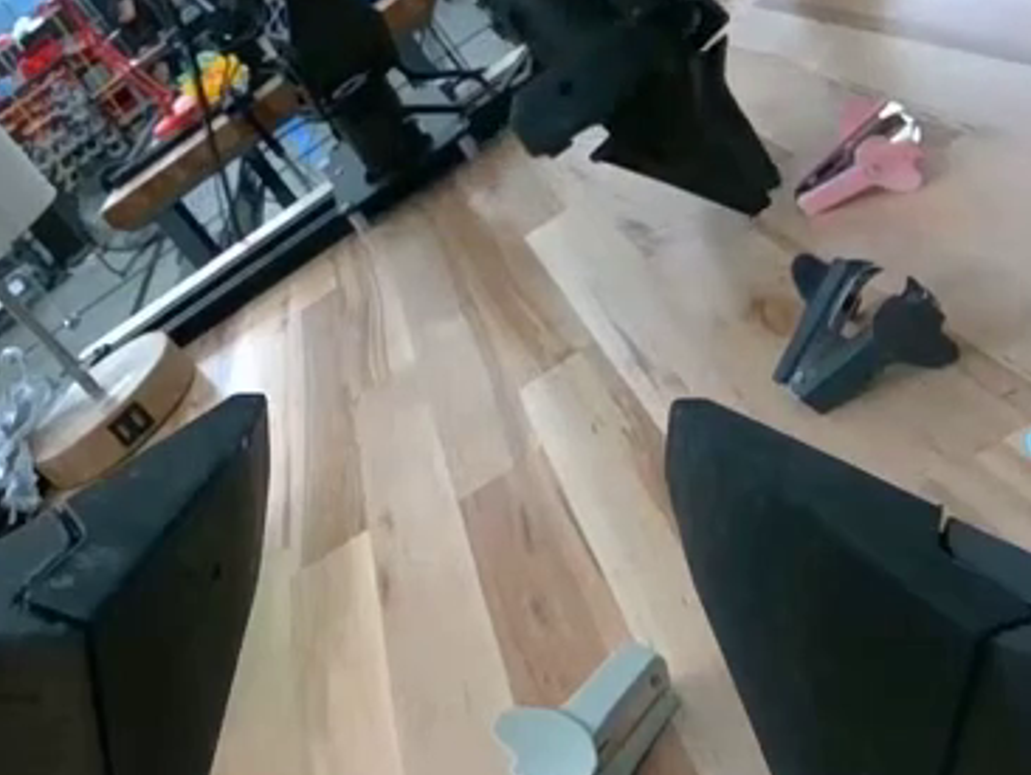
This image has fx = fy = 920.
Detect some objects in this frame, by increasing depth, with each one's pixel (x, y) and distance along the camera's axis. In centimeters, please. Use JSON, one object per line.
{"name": "black clip", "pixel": [826, 367], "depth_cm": 31.0}
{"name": "pink clip", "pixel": [880, 147], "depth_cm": 37.7}

